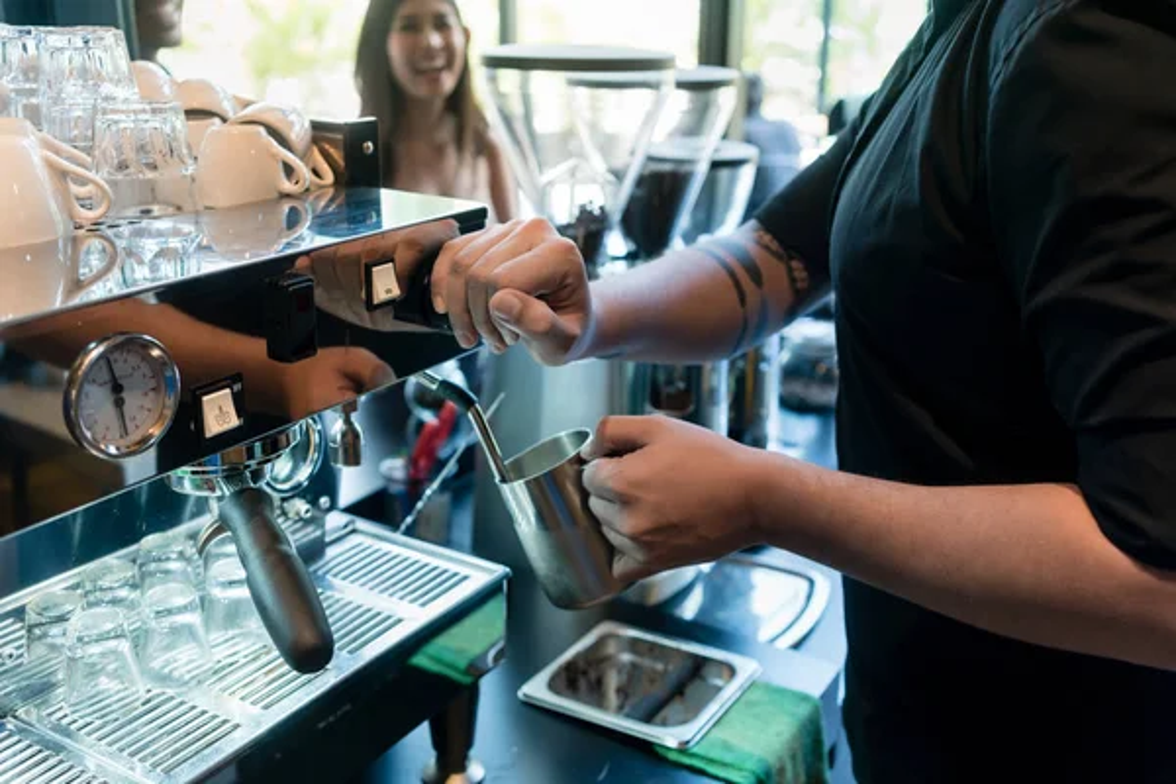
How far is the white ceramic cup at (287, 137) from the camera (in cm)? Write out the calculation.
Edge pixels: (242, 107), (334, 183)
Real size ≈ 9.1 cm
Apparent size = √((334 − 242)² + (183 − 107)²) = 119 px
Focal length ≈ 1190 px
Depth = focal length × real size ÷ apparent size = 1190 × 9.1 ÷ 119 = 91.0 cm
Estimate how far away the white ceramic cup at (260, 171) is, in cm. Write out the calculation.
Edge pixels: (195, 173), (310, 174)
Real size ≈ 8.2 cm
Apparent size = √((310 − 195)² + (174 − 173)²) = 115 px
Depth = focal length × real size ÷ apparent size = 1190 × 8.2 ÷ 115 = 84.9 cm
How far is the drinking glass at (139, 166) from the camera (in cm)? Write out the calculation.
Edge pixels: (144, 101), (144, 216)
Real size ≈ 7.9 cm
Apparent size = 216 − 101 = 115 px
Depth = focal length × real size ÷ apparent size = 1190 × 7.9 ÷ 115 = 81.7 cm
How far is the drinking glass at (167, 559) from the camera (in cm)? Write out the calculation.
Edge pixels: (136, 562), (198, 562)
Real size ≈ 4.6 cm
Apparent size = 198 − 136 = 62 px
Depth = focal length × real size ÷ apparent size = 1190 × 4.6 ÷ 62 = 88.3 cm
